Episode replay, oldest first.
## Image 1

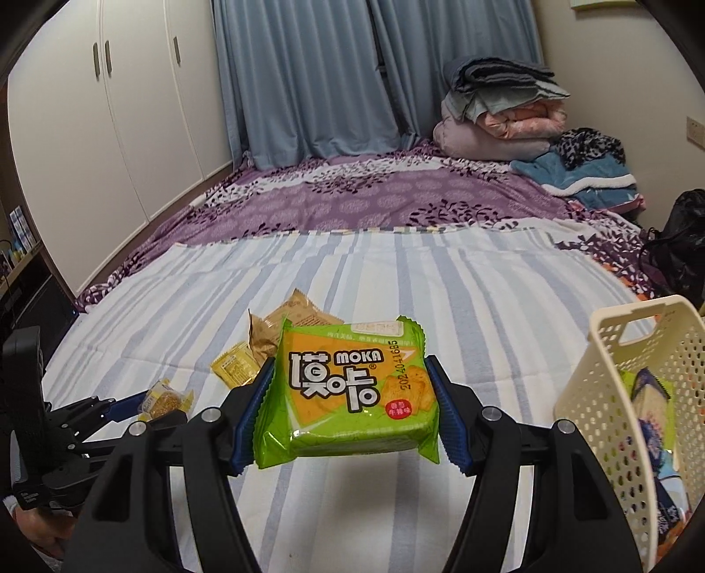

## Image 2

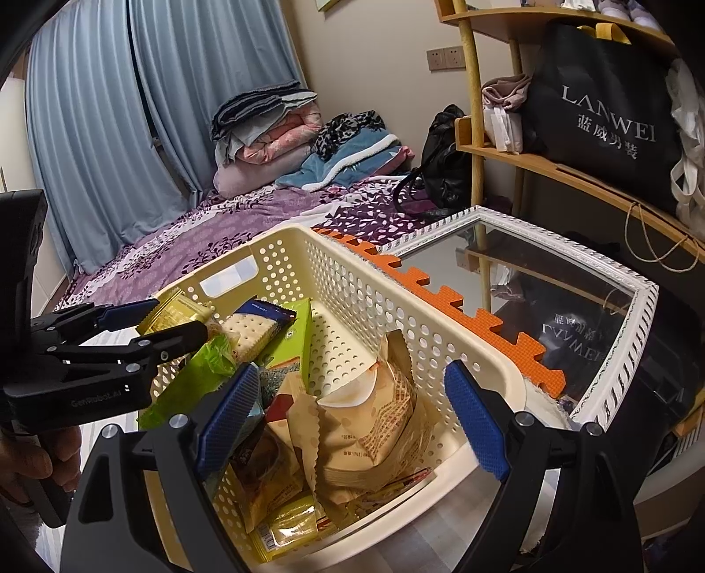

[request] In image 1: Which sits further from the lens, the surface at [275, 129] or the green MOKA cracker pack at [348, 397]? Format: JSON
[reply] {"answer": "surface at [275, 129]"}
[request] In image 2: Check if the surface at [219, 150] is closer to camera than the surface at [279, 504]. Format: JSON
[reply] {"answer": false}
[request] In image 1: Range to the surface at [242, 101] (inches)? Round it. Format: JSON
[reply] {"answer_in": 46}
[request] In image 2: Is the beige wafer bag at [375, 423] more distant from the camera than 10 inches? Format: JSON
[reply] {"answer": false}
